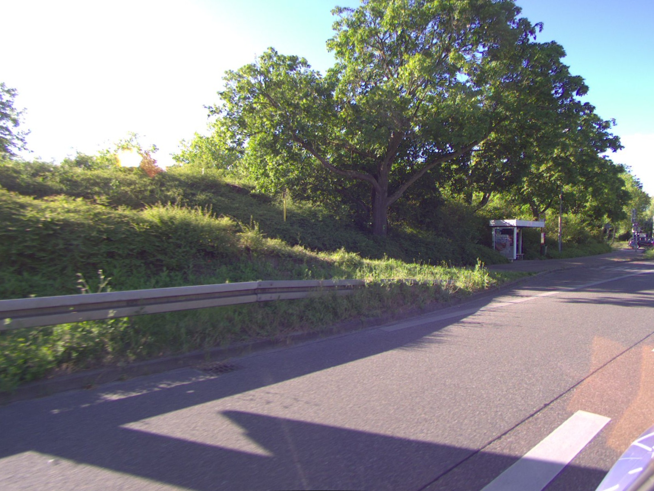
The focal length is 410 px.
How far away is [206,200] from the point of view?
41.9 ft

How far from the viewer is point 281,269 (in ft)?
28.5

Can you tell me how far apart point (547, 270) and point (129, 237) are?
18.3 metres

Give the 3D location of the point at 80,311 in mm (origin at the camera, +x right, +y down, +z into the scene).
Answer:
(-2830, 736, 4625)

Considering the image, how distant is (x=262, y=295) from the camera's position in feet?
20.8

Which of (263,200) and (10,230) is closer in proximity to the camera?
(10,230)

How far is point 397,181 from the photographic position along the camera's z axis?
62.4ft

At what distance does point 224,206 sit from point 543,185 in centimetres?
2001

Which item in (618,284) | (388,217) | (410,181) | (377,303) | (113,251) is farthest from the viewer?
(388,217)

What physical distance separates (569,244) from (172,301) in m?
34.9

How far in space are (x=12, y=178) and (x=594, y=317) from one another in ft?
46.8

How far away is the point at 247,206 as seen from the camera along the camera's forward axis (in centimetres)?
1387

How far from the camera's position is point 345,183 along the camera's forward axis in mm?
19286

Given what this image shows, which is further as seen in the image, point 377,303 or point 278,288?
point 377,303

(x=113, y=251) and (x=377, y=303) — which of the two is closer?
(x=113, y=251)

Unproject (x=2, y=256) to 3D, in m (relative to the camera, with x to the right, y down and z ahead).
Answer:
(-4.85, 0.16, 5.98)

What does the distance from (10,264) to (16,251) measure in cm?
28

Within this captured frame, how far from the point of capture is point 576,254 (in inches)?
1232

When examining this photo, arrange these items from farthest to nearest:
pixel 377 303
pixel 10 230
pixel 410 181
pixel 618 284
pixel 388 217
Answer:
1. pixel 388 217
2. pixel 410 181
3. pixel 618 284
4. pixel 377 303
5. pixel 10 230

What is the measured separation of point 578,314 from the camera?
8.32 meters

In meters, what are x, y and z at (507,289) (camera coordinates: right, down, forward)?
(5.57, 1.29, 12.68)

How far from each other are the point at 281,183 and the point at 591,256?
84.9 feet

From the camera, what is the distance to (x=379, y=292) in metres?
8.30
